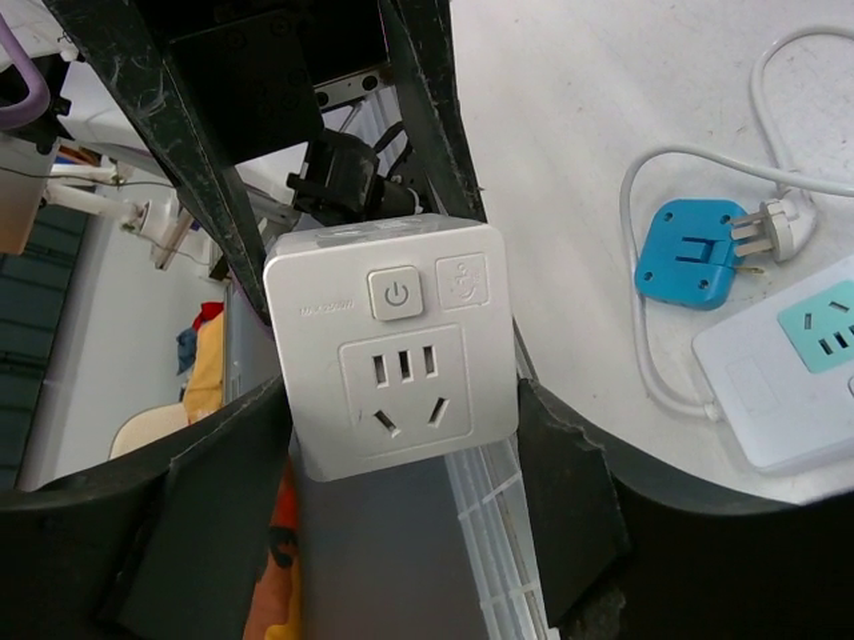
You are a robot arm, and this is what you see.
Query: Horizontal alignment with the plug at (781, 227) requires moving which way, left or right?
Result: right
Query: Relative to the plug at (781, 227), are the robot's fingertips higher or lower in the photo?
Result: lower
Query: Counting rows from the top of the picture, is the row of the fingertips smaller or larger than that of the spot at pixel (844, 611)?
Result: smaller
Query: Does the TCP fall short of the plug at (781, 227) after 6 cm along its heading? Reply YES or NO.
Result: YES
